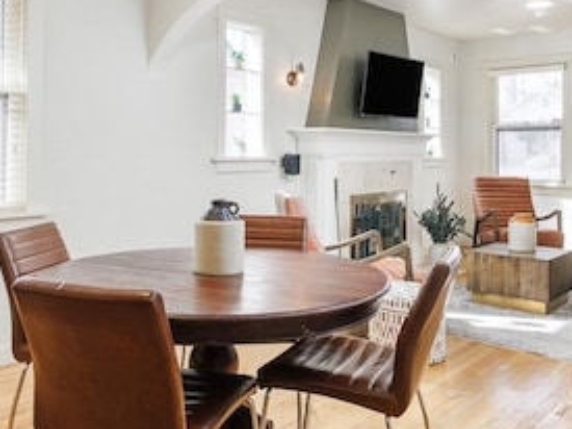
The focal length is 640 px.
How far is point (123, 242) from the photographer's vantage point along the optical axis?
160 inches

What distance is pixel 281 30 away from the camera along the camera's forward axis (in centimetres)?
508

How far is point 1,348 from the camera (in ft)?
11.8

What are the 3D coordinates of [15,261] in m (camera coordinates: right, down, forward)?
(-0.98, 0.16, 2.35)

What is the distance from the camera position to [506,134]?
24.4 ft

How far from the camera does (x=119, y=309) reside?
4.72ft

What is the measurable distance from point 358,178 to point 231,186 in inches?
53.9

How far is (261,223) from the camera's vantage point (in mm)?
3158

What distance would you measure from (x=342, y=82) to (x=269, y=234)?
2.69 metres

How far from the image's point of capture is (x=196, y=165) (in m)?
4.47

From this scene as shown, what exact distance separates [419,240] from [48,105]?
4.12 metres

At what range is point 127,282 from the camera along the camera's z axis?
206cm

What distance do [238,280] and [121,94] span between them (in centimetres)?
226

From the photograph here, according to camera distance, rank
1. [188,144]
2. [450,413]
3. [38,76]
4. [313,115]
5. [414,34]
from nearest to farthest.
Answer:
[450,413] < [38,76] < [188,144] < [313,115] < [414,34]

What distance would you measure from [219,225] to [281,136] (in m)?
3.08

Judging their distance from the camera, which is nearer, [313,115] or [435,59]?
[313,115]

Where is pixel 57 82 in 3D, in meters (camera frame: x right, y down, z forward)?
(-1.33, -0.77, 3.65)

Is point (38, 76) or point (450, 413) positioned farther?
point (38, 76)

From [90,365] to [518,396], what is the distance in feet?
7.63

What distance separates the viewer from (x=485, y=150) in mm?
7542

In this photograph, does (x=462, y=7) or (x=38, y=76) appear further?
(x=462, y=7)

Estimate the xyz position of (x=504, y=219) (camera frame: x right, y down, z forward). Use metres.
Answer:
(2.17, 0.03, 6.40)

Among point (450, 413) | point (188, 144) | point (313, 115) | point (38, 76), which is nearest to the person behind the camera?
point (450, 413)
